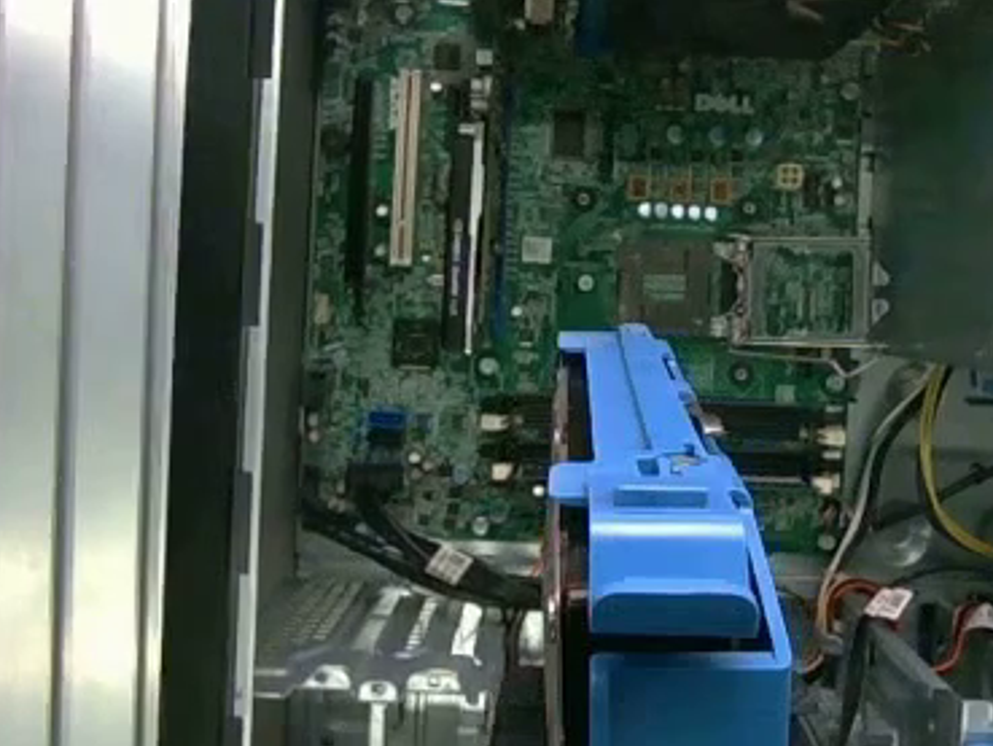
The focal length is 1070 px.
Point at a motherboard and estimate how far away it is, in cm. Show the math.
Position in the image: (523, 187)
Edge pixels: (313, 261), (872, 290)
Span in pixels = √((872 - 313)² + (290 - 261)²) = 560 px
True span ≈ 24.5 cm
Distance from the camera = focal length × true span / span in pixels = 1070 × 24.5 / 560 = 46.8 cm
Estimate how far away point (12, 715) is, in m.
0.49
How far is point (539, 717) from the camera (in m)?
0.14
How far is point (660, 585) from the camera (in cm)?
10.9
